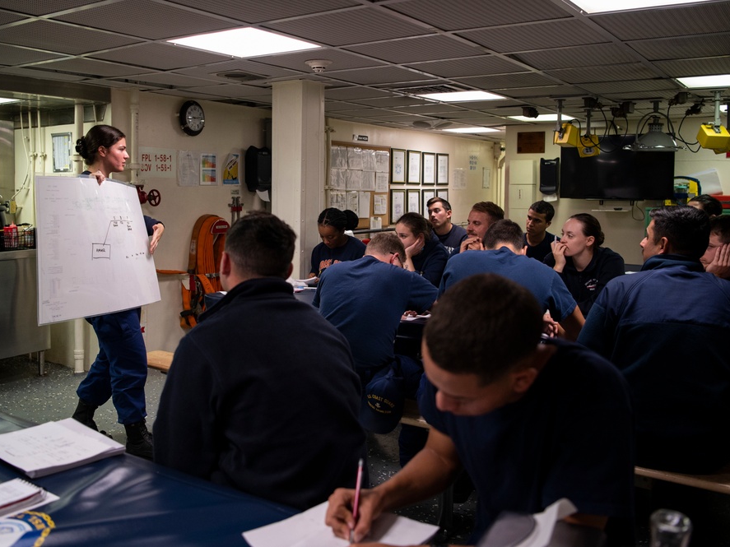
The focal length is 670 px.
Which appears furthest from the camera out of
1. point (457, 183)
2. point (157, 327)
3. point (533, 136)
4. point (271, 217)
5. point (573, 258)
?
point (457, 183)

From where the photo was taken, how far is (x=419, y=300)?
3329 millimetres

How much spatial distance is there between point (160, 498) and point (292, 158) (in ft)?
13.3

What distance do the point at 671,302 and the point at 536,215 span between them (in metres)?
2.76

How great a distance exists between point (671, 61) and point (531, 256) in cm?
166

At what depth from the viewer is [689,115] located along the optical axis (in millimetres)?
7097

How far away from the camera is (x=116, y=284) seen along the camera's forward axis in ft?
12.4

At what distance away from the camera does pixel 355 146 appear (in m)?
8.01

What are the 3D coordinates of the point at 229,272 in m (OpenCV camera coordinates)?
(-0.37, 0.00, 1.82)

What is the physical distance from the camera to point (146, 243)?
407 centimetres

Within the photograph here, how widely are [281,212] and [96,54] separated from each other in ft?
5.87

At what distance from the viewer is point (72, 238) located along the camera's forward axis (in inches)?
142

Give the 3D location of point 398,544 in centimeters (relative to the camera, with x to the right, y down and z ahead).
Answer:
(7, 52, 129)

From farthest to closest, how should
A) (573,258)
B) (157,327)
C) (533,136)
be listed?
(533,136), (157,327), (573,258)

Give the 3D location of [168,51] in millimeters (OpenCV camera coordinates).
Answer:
(-1205, -1362, 4132)

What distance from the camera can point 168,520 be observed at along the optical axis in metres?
1.40

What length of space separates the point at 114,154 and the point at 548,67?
9.49 feet

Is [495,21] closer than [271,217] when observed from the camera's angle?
No

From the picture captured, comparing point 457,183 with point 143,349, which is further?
point 457,183

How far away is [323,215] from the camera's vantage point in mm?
4980

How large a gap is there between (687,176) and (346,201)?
151 inches

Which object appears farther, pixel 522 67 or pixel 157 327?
pixel 157 327

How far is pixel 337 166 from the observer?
25.2 ft
